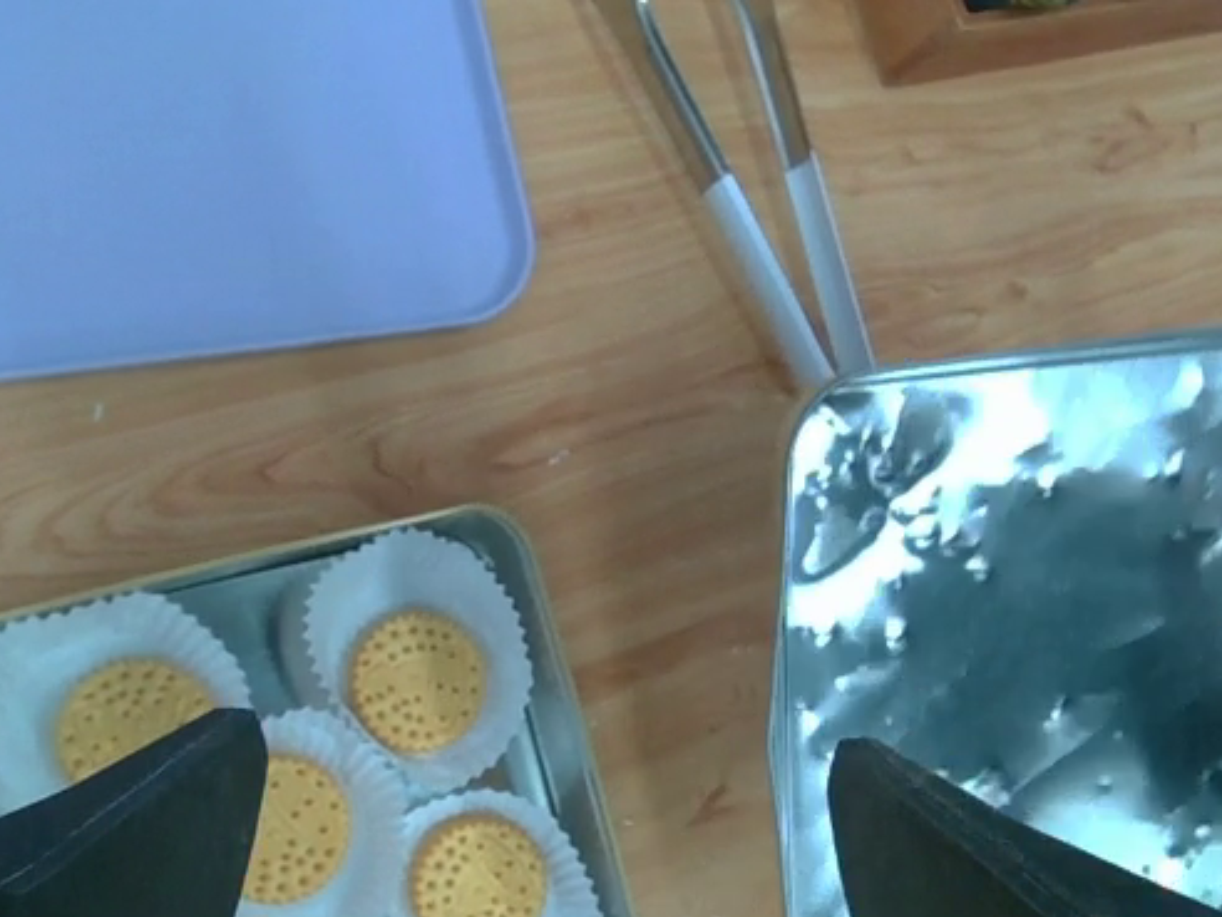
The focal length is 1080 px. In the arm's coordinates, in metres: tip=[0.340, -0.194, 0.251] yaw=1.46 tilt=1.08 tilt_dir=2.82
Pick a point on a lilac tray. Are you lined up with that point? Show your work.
Lilac tray: at (219, 175)
Spot straight below the gripper: (308, 767)
Error right in the picture ~ -0.042 m
Error up in the picture ~ 0.206 m
Picture right, in the arm's axes = (cos(yaw), sin(yaw)) = (cos(1.46), sin(1.46)) = (0.111, 0.994)
Picture up, in the arm's axes = (-sin(yaw), cos(yaw)) = (-0.994, 0.111)
Move = error right * picture right + error up * picture up = -0.042 * (0.111, 0.994) + 0.206 * (-0.994, 0.111) = (-0.209, -0.019) m
Target = tip + move = (0.340, -0.194) + (-0.209, -0.019) = (0.131, -0.213) m
Length of the move = sqrt((-0.209)**2 + (-0.019)**2) = 0.210 m
Lined up (within 0.02 m)? 0.210 >= 0.02, so no
